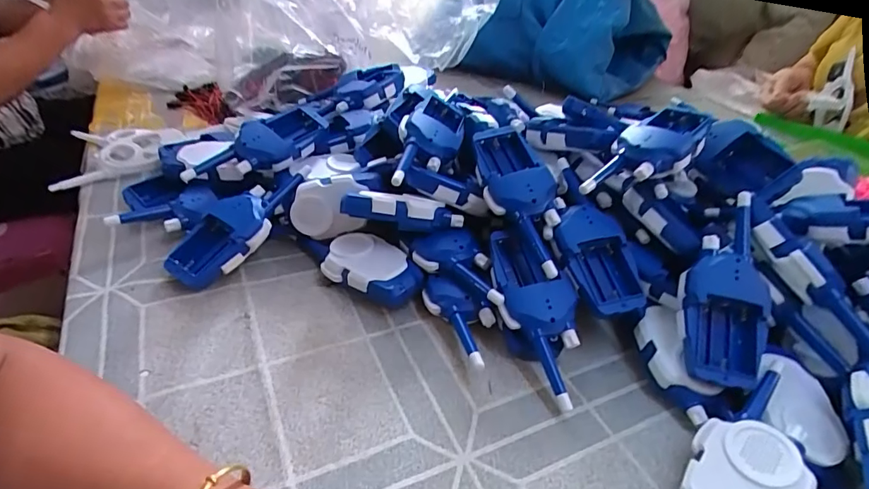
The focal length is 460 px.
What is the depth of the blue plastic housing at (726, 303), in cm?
37.4
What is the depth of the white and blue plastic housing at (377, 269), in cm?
47.1
